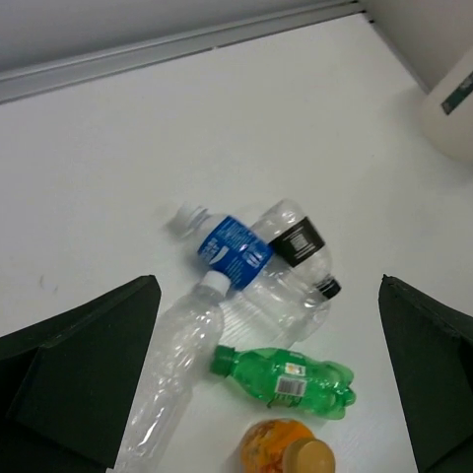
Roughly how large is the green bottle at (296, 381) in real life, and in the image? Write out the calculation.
True size: about 16.2 cm
Opposite edges: (210, 364), (355, 394)
Apparent size = sqrt((355 - 210)^2 + (394 - 364)^2) = 148 px
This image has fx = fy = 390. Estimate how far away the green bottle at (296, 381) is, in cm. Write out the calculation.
Depth = focal length * true size / apparent size = 390 * 16.2 / 148 = 42.7 cm
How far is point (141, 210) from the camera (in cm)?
46.5
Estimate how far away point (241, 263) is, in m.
0.43
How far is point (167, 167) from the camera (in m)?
0.50
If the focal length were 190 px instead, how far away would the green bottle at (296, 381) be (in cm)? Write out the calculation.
Depth = focal length * true size / apparent size = 190 * 16.2 / 148 = 20.8 cm
